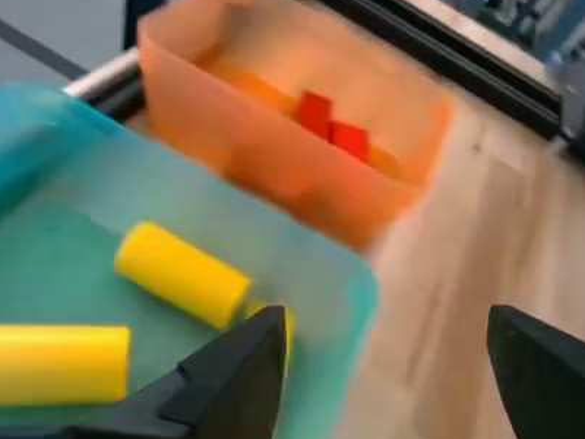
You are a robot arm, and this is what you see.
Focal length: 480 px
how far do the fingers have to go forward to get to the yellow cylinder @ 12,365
That'd be 5.2 cm.

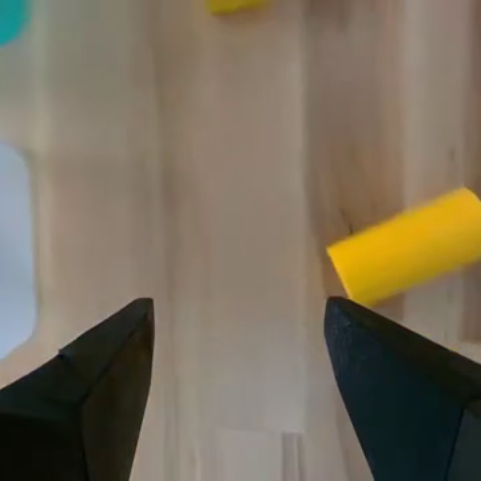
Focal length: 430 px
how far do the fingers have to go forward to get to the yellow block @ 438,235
That'd be 6.3 cm.

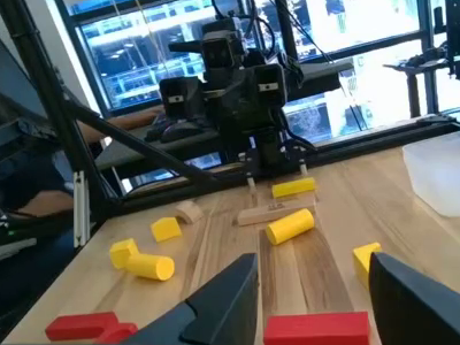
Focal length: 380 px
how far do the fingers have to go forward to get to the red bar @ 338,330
That'd be 15.9 cm.

